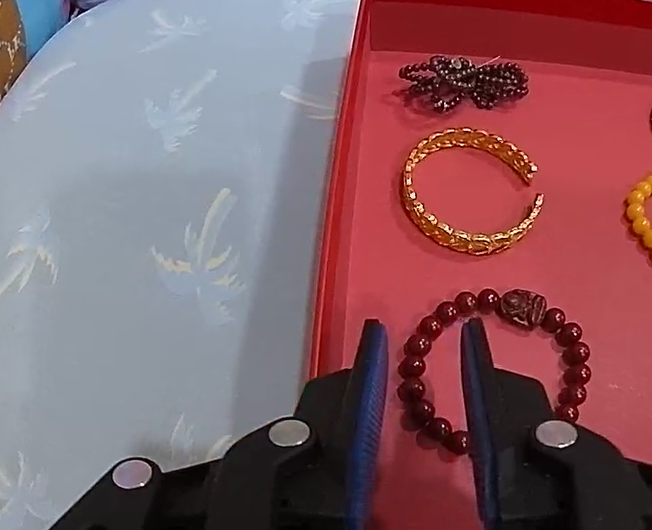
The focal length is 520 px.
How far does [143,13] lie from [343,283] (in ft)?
0.789

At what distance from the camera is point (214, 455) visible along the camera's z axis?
0.159 meters

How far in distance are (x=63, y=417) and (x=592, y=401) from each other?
0.183 metres

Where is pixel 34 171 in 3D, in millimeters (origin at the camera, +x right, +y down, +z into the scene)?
(-147, -41, 228)

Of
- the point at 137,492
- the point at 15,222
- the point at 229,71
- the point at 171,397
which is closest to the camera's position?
the point at 137,492

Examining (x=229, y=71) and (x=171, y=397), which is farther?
(x=229, y=71)

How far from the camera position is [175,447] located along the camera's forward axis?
16.0 centimetres

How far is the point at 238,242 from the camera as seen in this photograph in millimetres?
200

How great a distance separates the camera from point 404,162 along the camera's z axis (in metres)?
0.205

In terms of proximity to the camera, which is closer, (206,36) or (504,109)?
(504,109)

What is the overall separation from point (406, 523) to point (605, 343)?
0.304 feet

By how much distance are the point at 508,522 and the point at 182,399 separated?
0.412 ft

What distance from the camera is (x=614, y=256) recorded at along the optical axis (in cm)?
18.2

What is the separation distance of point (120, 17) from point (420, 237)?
0.250 meters

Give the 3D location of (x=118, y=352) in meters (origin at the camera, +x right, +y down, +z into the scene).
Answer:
(-0.076, 0.033, 0.178)

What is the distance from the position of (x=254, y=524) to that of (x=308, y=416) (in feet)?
0.101

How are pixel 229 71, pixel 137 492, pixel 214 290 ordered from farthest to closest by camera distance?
pixel 229 71, pixel 214 290, pixel 137 492

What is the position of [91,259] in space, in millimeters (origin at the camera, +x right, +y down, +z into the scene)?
(-97, 0, 200)

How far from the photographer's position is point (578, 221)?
19.2cm

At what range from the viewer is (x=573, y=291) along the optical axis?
176mm

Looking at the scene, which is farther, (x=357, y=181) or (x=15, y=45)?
(x=15, y=45)

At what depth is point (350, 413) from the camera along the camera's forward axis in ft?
0.305

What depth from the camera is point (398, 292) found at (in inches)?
7.16
